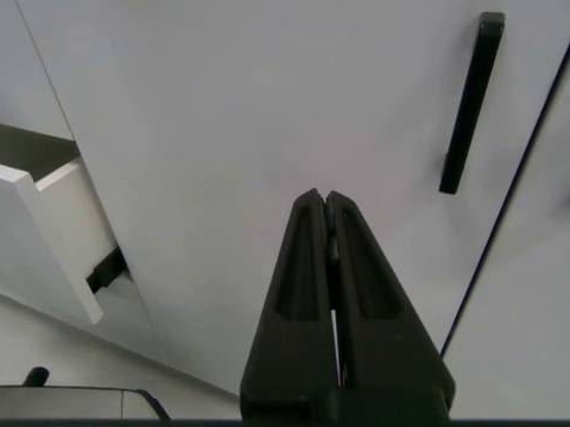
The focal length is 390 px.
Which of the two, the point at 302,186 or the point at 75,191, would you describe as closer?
the point at 302,186

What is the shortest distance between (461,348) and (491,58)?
0.863 feet

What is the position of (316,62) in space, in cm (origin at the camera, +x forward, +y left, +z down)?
(24.5, -2.0, -9.5)

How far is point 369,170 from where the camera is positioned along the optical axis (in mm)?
274

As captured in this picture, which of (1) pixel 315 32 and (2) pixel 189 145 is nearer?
(1) pixel 315 32

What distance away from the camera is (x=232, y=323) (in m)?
0.501

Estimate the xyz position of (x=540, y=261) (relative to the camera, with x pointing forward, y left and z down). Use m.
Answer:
(0.260, -0.176, 0.033)

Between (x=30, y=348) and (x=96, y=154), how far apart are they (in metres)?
0.639

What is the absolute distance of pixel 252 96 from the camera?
0.925ft

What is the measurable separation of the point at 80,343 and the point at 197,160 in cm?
66.5

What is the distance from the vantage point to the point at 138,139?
355 mm

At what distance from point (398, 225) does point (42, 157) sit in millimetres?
391

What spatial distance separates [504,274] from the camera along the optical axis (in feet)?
0.915

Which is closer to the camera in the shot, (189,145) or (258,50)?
(258,50)

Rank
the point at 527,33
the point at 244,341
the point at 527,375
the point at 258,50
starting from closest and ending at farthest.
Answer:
the point at 527,33 → the point at 258,50 → the point at 527,375 → the point at 244,341

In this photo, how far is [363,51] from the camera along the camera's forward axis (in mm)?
227

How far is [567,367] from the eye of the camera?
1.020 feet

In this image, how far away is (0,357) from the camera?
31.72 inches

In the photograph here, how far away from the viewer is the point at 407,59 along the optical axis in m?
0.219

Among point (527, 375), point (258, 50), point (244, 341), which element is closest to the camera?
point (258, 50)

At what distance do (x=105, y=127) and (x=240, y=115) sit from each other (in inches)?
5.76

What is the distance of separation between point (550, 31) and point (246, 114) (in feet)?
0.632

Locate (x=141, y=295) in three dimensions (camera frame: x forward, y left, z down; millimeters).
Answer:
(545, 197, 115)
